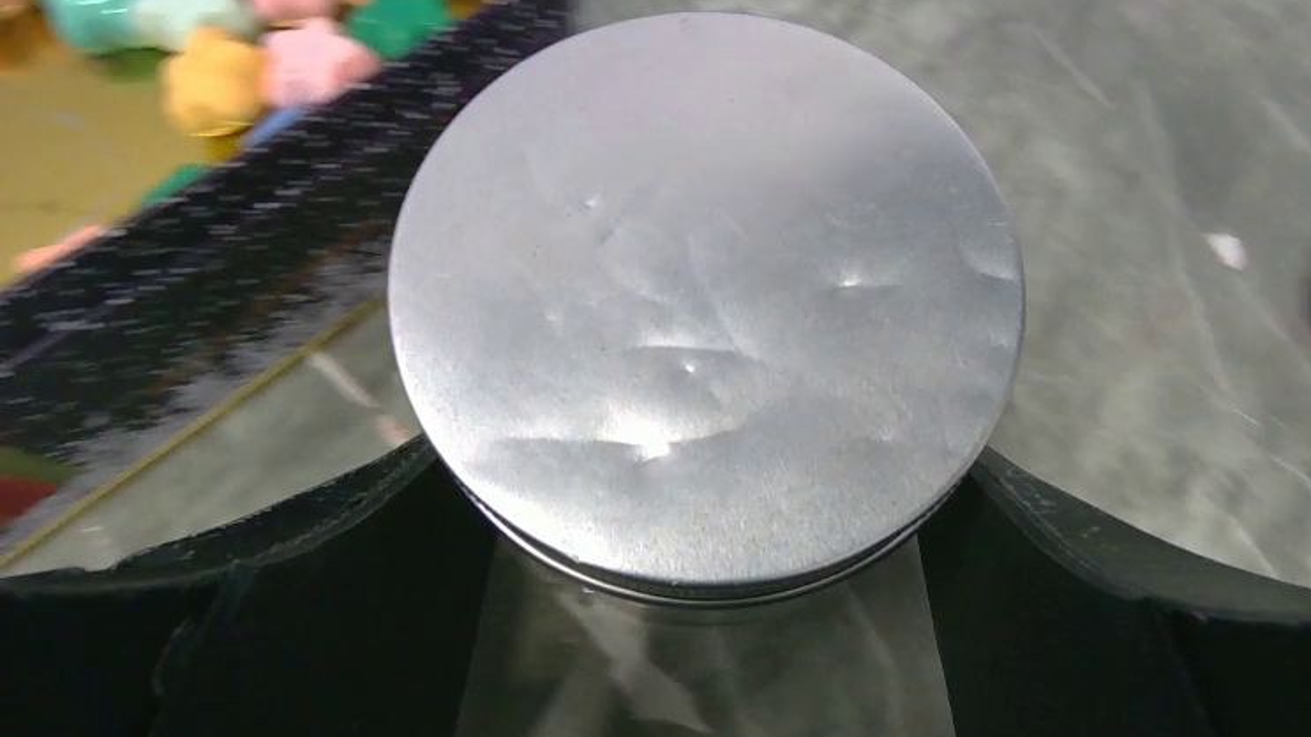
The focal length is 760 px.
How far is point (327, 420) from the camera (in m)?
0.153
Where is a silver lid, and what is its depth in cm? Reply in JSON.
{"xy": [708, 275], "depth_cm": 9.6}
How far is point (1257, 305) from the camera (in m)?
0.191
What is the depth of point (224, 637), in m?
0.064
